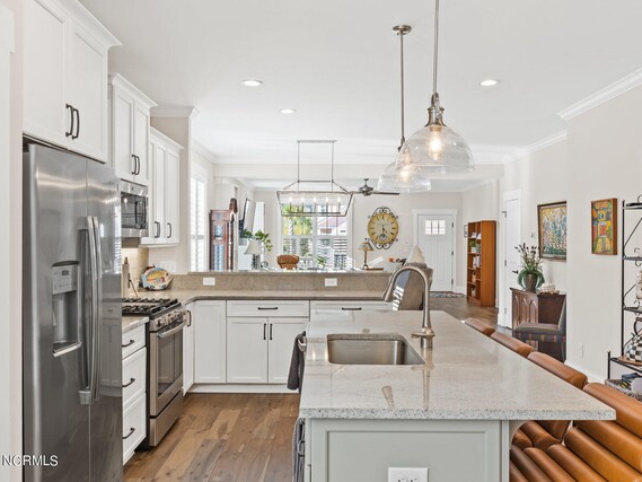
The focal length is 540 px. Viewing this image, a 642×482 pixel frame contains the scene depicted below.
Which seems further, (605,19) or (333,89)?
(333,89)

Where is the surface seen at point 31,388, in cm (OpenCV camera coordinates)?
(-104, 53, 194)

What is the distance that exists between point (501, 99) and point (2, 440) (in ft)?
14.9

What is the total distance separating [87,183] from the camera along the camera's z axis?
2.32m

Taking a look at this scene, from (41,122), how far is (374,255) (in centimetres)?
1034

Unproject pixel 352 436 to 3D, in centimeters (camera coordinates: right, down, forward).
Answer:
(9, 55, 151)

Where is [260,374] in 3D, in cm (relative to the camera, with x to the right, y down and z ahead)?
(-53, 115, 467)

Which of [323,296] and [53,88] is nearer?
[53,88]

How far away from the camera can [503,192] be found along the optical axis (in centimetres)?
882

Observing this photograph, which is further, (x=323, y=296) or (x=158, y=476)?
(x=323, y=296)

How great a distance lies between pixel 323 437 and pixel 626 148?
3.93 m

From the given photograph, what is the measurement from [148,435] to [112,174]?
1.73 metres

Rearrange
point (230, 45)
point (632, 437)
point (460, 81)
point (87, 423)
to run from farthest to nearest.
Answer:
point (460, 81) → point (230, 45) → point (87, 423) → point (632, 437)

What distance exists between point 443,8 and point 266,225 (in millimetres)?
9770

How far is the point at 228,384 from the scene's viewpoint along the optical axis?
4.71 m

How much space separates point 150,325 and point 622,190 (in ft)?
12.3

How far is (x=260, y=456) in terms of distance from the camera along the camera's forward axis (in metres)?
3.31

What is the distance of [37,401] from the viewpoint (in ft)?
6.43

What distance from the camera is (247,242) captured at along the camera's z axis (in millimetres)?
9832

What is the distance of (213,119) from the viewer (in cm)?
572

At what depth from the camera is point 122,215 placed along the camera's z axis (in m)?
3.68

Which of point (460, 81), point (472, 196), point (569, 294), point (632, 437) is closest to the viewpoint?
point (632, 437)

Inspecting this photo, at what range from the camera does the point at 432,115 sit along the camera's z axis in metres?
2.54
